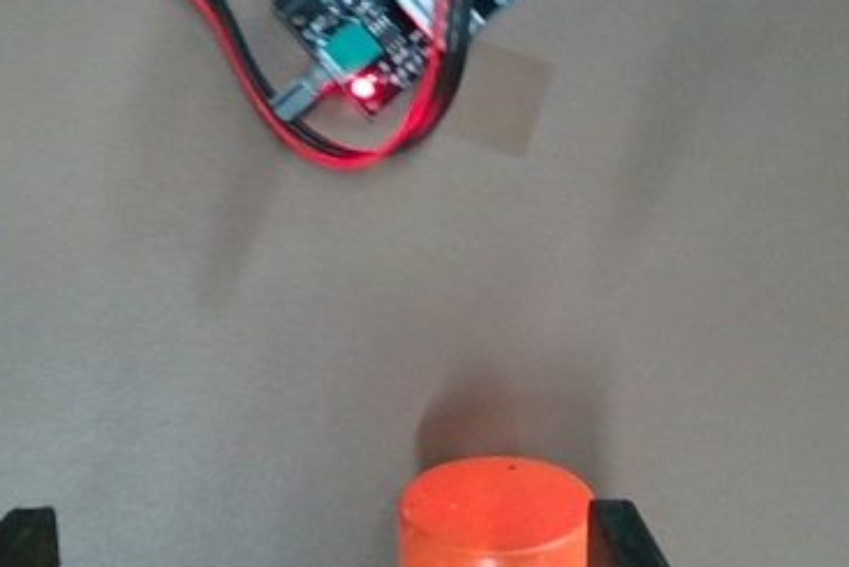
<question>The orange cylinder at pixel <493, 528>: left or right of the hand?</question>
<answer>right</answer>
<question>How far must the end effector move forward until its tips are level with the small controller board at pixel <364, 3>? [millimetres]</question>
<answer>about 45 mm</answer>
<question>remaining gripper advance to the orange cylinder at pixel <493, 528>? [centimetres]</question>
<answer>about 3.0 cm</answer>
